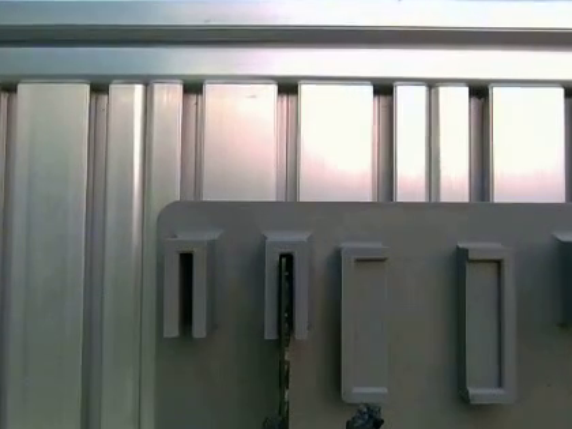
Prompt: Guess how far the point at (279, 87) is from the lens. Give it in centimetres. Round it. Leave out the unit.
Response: 22

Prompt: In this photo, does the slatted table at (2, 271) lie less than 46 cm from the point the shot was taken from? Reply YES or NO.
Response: YES

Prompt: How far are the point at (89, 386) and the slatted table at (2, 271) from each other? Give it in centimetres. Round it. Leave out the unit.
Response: 6

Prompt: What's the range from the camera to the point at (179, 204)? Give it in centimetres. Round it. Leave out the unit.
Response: 22

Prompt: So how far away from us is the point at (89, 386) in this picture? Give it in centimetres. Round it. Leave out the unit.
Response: 22

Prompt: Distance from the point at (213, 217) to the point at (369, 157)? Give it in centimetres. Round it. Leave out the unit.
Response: 7

